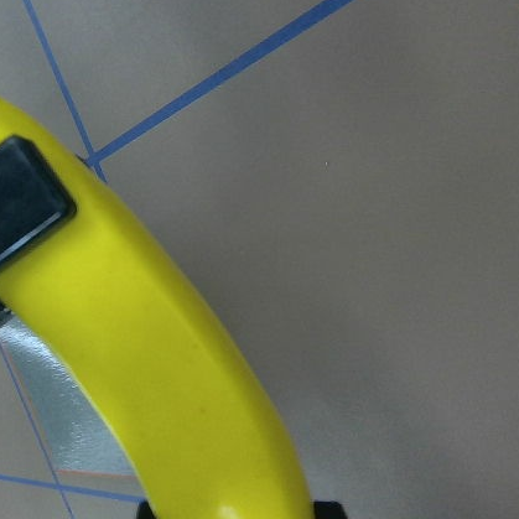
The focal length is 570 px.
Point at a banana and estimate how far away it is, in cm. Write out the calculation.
Position in the image: (154, 358)
Edge pixels: (46, 341), (164, 251)
Size in the image = √((164 − 46)² + (341 − 251)²) = 148 px
Physical size ≈ 3.4 cm
Distance from the camera = focal length × physical size ÷ size in the image = 570 × 3.4 ÷ 148 = 13.1 cm
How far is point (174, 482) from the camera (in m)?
0.129
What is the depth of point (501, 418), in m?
0.375
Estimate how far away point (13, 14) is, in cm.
60.3
